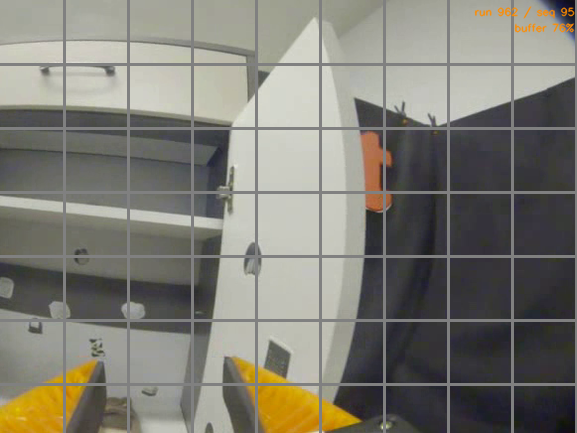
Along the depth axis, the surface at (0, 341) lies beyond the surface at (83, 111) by 8.5 centimetres.
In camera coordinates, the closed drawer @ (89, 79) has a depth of 37.0 centimetres.
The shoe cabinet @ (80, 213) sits 36.2 centimetres from the camera.
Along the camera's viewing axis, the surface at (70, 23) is 158.9 centimetres out.
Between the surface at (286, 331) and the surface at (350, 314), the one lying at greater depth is the surface at (286, 331).
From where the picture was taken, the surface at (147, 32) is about 202.2 centimetres away.
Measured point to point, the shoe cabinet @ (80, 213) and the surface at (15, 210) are 13.0 centimetres apart.
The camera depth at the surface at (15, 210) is 35.5 centimetres.
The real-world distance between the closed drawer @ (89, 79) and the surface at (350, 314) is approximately 47.1 centimetres.
